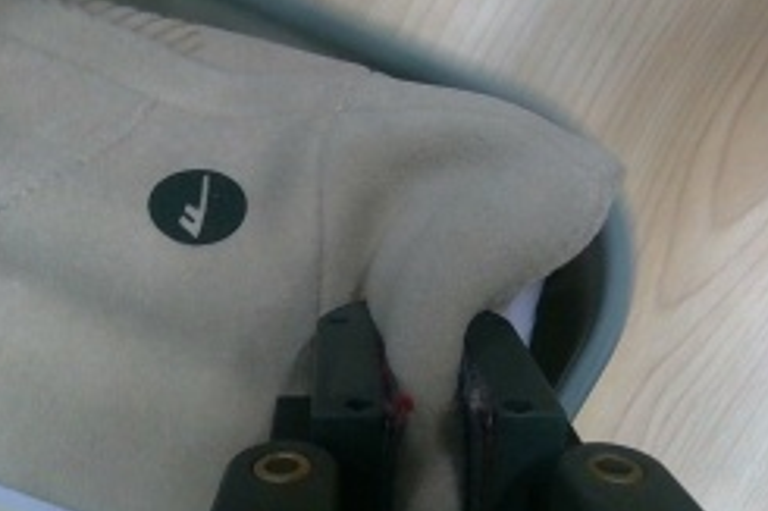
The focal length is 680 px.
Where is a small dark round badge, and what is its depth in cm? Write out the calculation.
Location: (199, 205)
Edges: (148, 206), (246, 206)
Size in pixels = 246 − 148 = 98 px
Real size ≈ 1.8 cm
Distance = focal length × real size ÷ size in pixels = 680 × 1.8 ÷ 98 = 12.5 cm
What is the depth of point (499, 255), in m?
0.105
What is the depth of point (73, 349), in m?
0.110
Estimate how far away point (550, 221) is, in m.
0.110
